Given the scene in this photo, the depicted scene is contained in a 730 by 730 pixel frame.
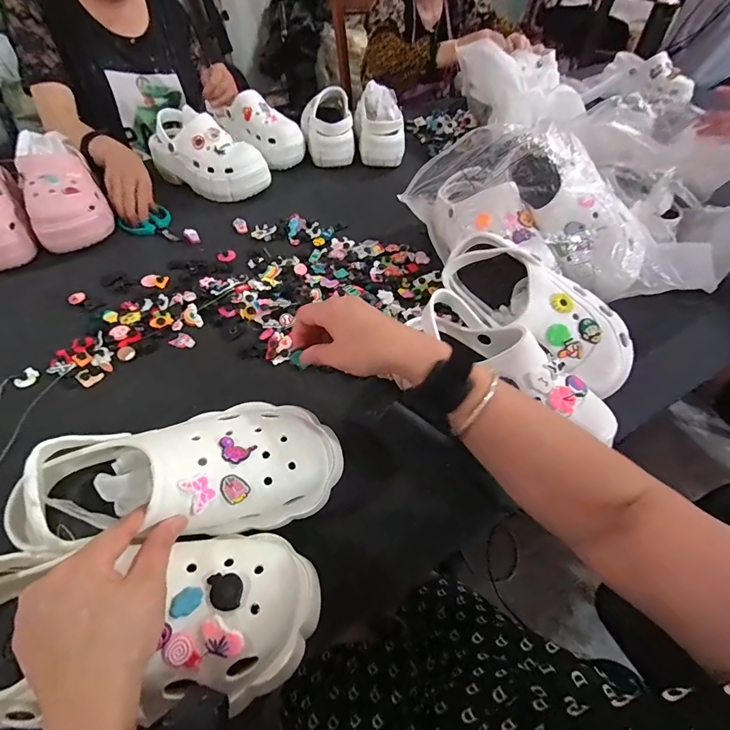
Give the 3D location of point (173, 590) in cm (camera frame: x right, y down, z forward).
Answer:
(-13.8, 16.3, 28.7)

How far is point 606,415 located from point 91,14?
1161 millimetres

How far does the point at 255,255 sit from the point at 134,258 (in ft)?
0.640

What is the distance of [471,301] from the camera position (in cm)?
48.7

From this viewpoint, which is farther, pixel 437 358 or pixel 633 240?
pixel 633 240

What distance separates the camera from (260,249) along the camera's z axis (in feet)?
2.214

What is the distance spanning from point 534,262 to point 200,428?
0.394m

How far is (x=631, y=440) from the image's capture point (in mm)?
1238

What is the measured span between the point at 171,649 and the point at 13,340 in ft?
1.576

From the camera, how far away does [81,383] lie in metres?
0.494

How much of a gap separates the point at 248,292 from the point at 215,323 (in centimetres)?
6.7

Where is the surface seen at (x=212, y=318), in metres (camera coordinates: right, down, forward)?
(-0.218, -0.066, 0.570)

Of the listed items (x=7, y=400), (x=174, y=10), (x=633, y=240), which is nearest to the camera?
(x=7, y=400)

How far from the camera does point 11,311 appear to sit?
1.839 feet

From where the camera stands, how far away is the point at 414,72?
1.056 metres

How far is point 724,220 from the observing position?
25.46 inches

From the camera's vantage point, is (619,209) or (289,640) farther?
(619,209)

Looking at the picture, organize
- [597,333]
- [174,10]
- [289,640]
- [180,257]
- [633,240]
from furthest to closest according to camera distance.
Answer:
[174,10] > [180,257] > [633,240] > [597,333] > [289,640]

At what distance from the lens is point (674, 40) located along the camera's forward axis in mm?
1582

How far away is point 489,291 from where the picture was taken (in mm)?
496

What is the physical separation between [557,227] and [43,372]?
69.9cm

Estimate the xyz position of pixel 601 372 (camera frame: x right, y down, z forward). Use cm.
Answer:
(26.7, 0.8, 44.9)

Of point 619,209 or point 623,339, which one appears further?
point 619,209
